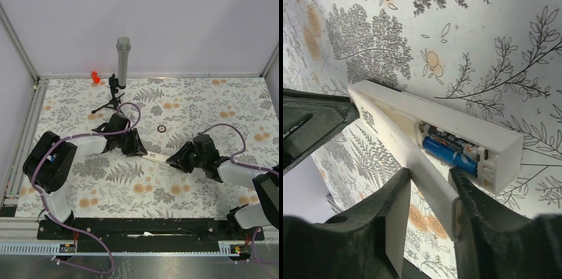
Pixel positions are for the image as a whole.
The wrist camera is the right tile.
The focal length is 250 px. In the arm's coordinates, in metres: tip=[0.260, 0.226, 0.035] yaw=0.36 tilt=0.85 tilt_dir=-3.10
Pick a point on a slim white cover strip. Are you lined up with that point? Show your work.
Slim white cover strip: pixel (415, 157)
Going straight down, the gripper lands at: (441, 165)
Error right in the picture ≈ -0.001 m
Error up in the picture ≈ 0.017 m
Picture right, in the arm's axes = (cos(yaw), sin(yaw)) = (cos(0.36), sin(0.36)) = (0.936, 0.352)
Picture up, in the arm's axes = (-sin(yaw), cos(yaw)) = (-0.352, 0.936)
Move = error right · picture right + error up · picture up = -0.001 · (0.936, 0.352) + 0.017 · (-0.352, 0.936) = (-0.007, 0.016) m
Target = tip + move = (0.260, 0.226) + (-0.007, 0.016) = (0.253, 0.242) m
Length of the move = √((-0.007)² + 0.016²) = 0.017 m
Lined up (within 0.02 m)? 0.017 < 0.02, so yes
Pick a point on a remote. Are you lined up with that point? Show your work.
Remote: pixel (444, 113)
Going straight down, the gripper lands at: (441, 165)
Error right in the picture ≈ -0.012 m
Error up in the picture ≈ 0.026 m
Picture right, in the arm's axes = (cos(yaw), sin(yaw)) = (cos(0.36), sin(0.36)) = (0.936, 0.352)
Picture up, in the arm's axes = (-sin(yaw), cos(yaw)) = (-0.352, 0.936)
Move = error right · picture right + error up · picture up = -0.012 · (0.936, 0.352) + 0.026 · (-0.352, 0.936) = (-0.020, 0.020) m
Target = tip + move = (0.260, 0.226) + (-0.020, 0.020) = (0.240, 0.246) m
Length of the move = √((-0.020)² + 0.020²) = 0.028 m
Lined up (within 0.02 m)? 0.028 ≥ 0.02, so no
